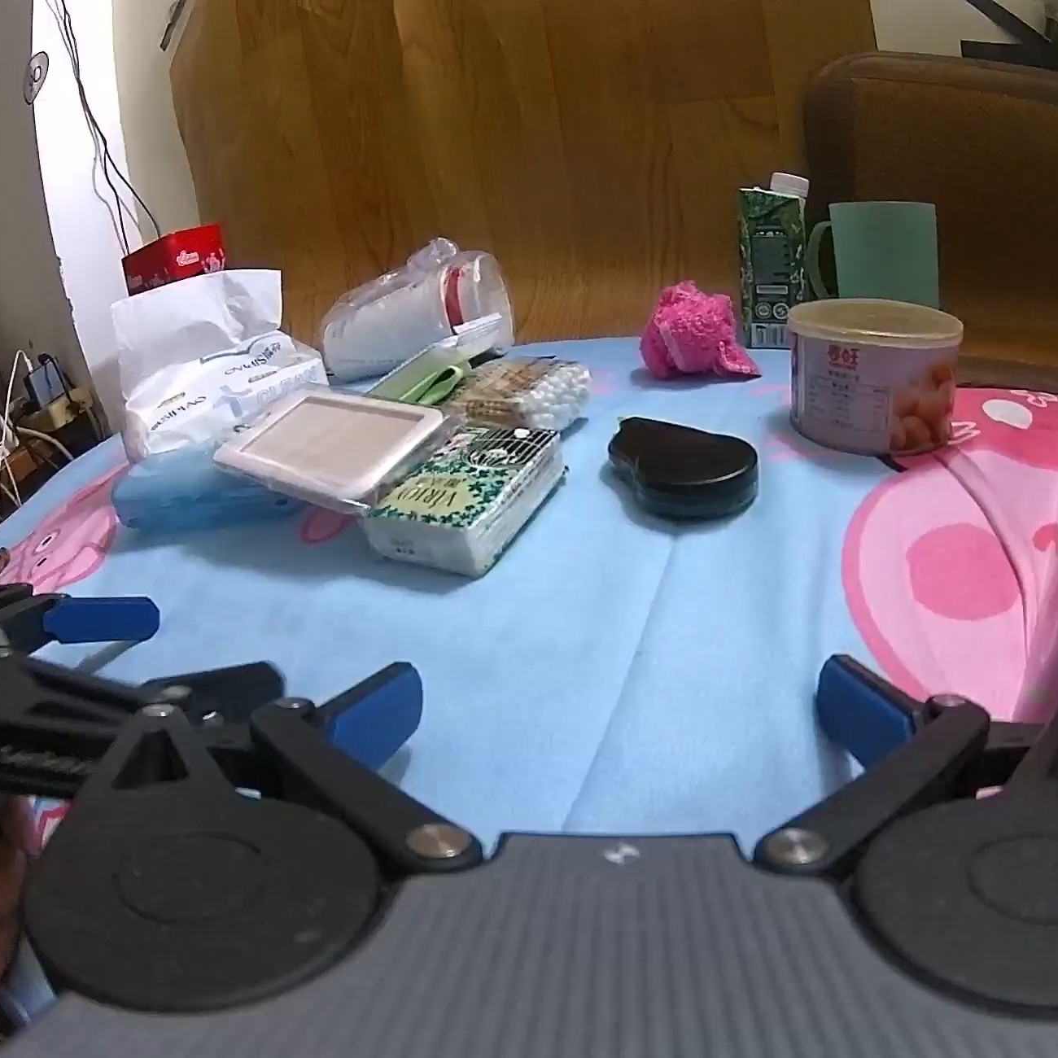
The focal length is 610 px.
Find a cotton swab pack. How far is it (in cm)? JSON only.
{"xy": [527, 391], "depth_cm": 28.6}
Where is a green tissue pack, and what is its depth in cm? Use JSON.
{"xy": [470, 505], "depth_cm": 21.1}
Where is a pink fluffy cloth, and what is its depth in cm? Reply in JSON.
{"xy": [690, 330], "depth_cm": 33.6}
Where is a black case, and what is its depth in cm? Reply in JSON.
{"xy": [682, 481], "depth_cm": 22.1}
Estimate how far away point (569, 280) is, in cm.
51.2
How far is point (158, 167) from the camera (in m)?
0.53
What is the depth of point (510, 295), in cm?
52.8
